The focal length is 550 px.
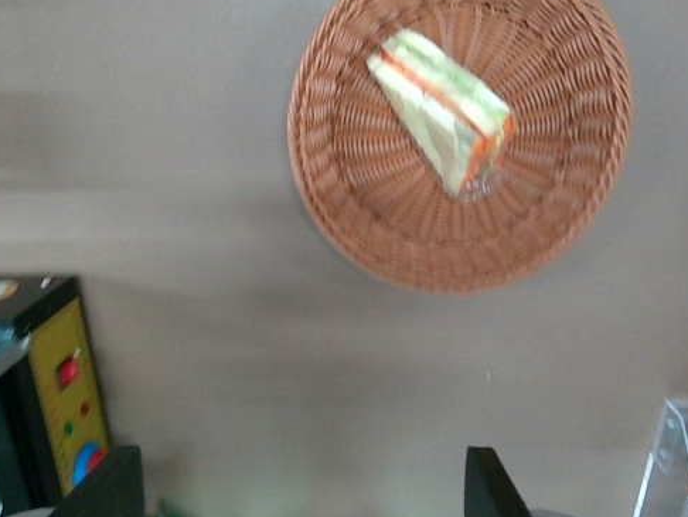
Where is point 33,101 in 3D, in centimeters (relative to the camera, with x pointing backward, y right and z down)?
(-53.3, -29.8, -15.1)

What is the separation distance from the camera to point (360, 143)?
1.706 feet

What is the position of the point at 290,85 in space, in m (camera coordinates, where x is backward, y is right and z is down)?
(-0.520, -0.050, -0.161)

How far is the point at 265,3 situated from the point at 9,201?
0.327 m

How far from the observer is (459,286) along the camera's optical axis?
51.5cm

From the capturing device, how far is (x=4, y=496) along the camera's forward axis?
0.518 metres

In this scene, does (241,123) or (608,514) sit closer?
(241,123)

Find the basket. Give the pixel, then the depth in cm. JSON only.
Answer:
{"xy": [361, 201], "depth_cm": 53.5}

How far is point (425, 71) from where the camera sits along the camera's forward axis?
0.448 meters

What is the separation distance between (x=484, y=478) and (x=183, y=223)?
489 mm

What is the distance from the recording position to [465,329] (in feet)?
1.931

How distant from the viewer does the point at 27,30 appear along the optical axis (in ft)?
1.687

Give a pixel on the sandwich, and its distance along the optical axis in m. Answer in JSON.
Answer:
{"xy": [440, 109], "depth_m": 0.421}

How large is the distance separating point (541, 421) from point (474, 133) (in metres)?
0.378

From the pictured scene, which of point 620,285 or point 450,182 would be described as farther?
point 620,285

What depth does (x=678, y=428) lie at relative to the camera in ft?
1.972

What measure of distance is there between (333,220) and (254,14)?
198mm

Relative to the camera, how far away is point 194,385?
621 millimetres

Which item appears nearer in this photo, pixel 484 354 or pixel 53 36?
pixel 53 36

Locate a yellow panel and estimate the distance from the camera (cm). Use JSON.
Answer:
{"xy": [50, 387], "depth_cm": 52.0}
